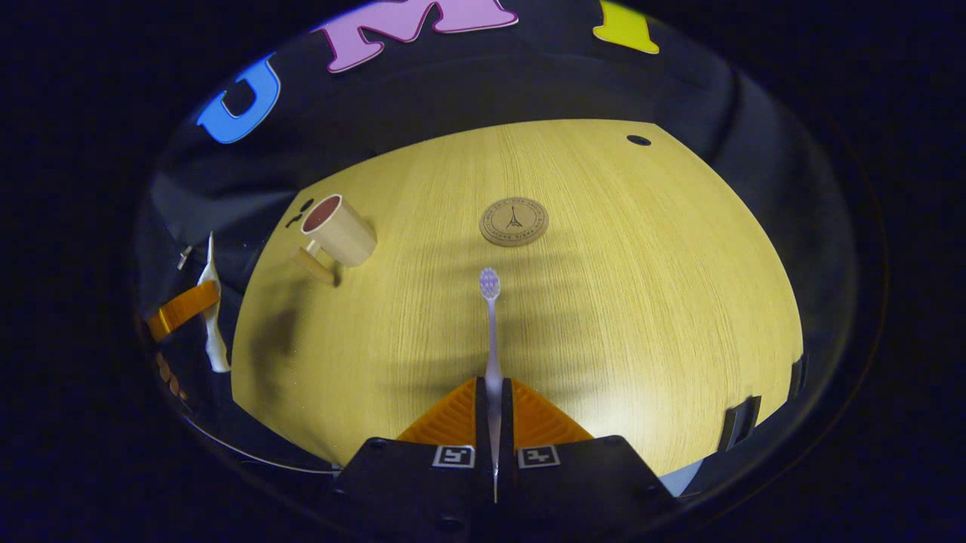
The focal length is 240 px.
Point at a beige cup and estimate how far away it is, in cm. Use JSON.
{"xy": [339, 231], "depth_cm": 27.7}
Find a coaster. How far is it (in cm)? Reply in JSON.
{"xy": [514, 221], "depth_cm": 30.9}
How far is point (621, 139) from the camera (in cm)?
37.1
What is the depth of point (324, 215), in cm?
29.5
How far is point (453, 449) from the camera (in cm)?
6.4
